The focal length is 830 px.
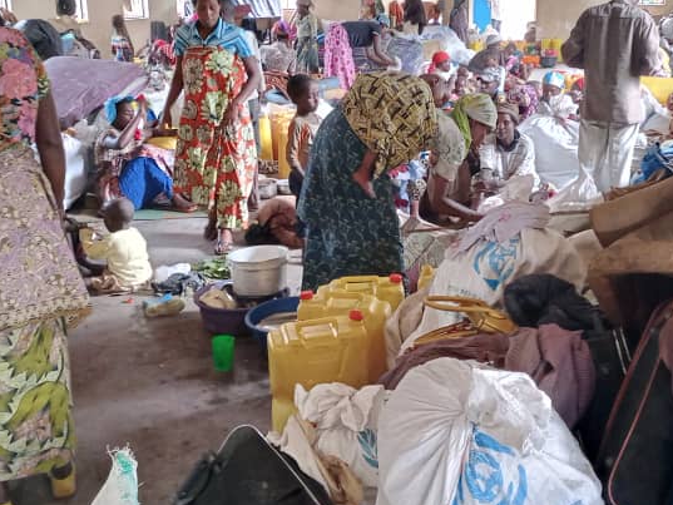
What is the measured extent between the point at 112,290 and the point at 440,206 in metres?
2.05

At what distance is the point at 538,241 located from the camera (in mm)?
2662

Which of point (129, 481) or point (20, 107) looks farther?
point (20, 107)

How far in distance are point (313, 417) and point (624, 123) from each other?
411 cm

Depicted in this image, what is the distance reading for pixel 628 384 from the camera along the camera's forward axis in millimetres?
1940

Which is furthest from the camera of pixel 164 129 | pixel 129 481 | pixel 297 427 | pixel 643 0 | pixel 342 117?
pixel 643 0

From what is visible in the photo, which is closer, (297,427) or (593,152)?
(297,427)

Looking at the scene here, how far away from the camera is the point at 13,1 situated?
42.3 ft

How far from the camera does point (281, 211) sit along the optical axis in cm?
559

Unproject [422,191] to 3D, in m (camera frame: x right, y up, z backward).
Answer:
(0.46, 0.33, -4.41)

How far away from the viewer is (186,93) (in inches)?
215

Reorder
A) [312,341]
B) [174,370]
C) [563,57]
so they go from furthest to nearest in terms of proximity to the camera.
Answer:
[563,57] > [174,370] > [312,341]

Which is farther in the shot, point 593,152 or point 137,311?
point 593,152

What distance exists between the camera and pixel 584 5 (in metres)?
16.0

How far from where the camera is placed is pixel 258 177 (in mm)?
7248

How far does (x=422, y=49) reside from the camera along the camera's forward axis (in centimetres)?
1144

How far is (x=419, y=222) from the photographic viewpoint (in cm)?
407

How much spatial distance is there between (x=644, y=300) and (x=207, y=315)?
95.1 inches

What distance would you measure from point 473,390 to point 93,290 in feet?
11.9

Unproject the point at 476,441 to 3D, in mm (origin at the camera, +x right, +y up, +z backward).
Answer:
(305, -408, -1799)

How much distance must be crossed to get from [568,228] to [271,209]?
2.94 metres

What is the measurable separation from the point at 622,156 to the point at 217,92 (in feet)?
9.51

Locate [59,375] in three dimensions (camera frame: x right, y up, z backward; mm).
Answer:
(-924, -409, -2850)
